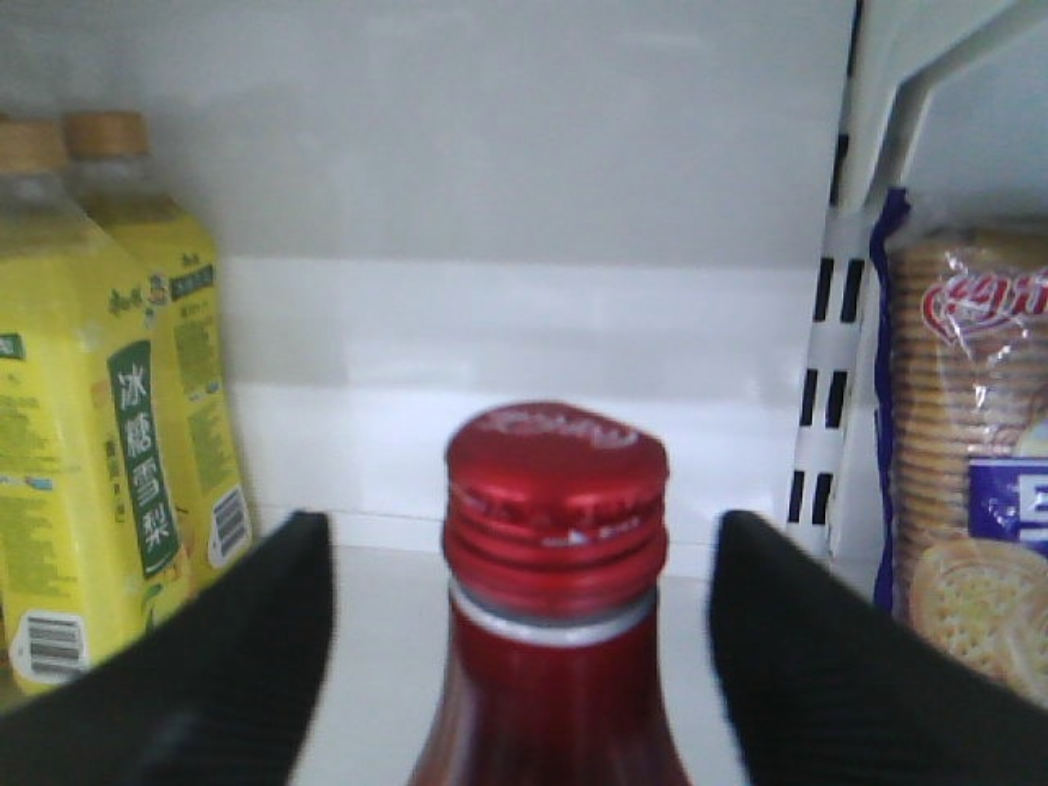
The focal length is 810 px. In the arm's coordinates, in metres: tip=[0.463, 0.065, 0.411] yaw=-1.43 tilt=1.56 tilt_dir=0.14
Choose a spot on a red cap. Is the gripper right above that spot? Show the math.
Red cap: at (557, 482)
Where the gripper would land: (522, 570)
Error right in the picture ≈ 0.003 m
Error up in the picture ≈ -0.026 m (as if seen from straight overhead; perspective puts the point's pixel above the landing spot)
Picture right, in the arm's axes = (cos(yaw), sin(yaw)) = (cos(-1.43), sin(-1.43)) = (0.140, -0.990)
Picture up, in the arm's axes = (-sin(yaw), cos(yaw)) = (0.990, 0.140)
Move = error right * picture right + error up * picture up = 0.003 * (0.140, -0.990) + (-0.026) * (0.990, 0.140) = (-0.025, -0.007) m
New position = tip + move = (0.463, 0.065) + (-0.025, -0.007) = (0.438, 0.058) m
Length of the move = sqrt((-0.025)^2 + (-0.007)^2) = 0.026 m
Lined up (within 0.02 m)? 0.026 >= 0.02, so no
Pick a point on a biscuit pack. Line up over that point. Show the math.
Biscuit pack: at (975, 475)
Where the gripper would land: (522, 570)
Error right in the picture ≈ 0.145 m
Error up in the picture ≈ 0.127 m
Picture right, in the arm's axes = (cos(yaw), sin(yaw)) = (cos(-1.43), sin(-1.43)) = (0.140, -0.990)
Picture up, in the arm's axes = (-sin(yaw), cos(yaw)) = (0.990, 0.140)
Move = error right * picture right + error up * picture up = 0.145 * (0.140, -0.990) + 0.127 * (0.990, 0.140) = (0.146, -0.126) m
New position = tip + move = (0.463, 0.065) + (0.146, -0.126) = (0.609, -0.061) m
Length of the move = sqrt(0.146^2 + (-0.126)^2) = 0.193 m
Lined up already (within 0.02 m)? 0.193 >= 0.02, so no
